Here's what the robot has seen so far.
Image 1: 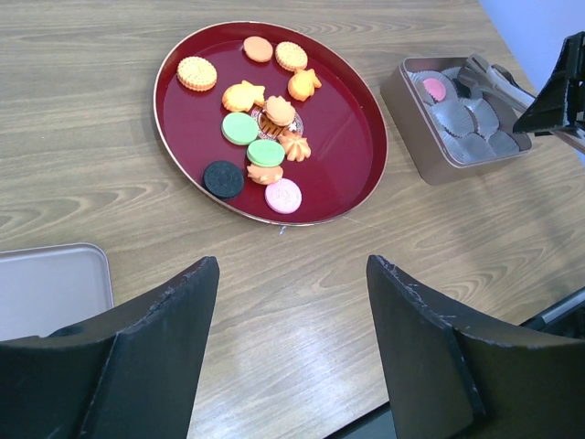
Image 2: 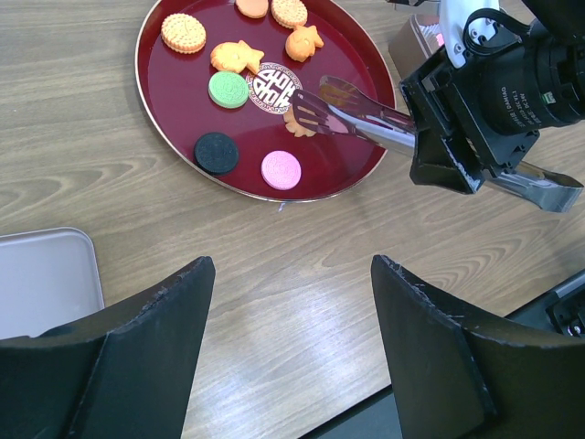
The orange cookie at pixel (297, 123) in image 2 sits 16.2 inches from the camera.
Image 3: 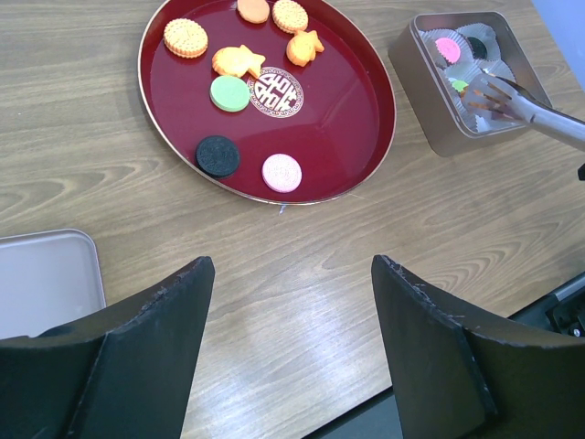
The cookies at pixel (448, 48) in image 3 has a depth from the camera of 20.6 inches.
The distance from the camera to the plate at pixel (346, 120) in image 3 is 17.7 inches.
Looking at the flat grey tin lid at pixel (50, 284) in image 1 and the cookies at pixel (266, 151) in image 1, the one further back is the cookies.
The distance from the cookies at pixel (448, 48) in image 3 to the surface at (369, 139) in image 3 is 8.4 inches.
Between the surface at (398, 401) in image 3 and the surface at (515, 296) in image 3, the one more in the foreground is the surface at (398, 401) in image 3.
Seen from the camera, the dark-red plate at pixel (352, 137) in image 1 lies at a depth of 19.4 inches.
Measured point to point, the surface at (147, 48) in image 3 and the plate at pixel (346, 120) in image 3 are 9.5 inches apart.
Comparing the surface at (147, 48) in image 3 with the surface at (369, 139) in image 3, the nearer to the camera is the surface at (147, 48) in image 3.
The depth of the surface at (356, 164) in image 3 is 17.1 inches.
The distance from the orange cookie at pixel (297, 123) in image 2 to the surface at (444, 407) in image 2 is 14.5 inches.
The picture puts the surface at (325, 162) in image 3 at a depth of 16.6 inches.
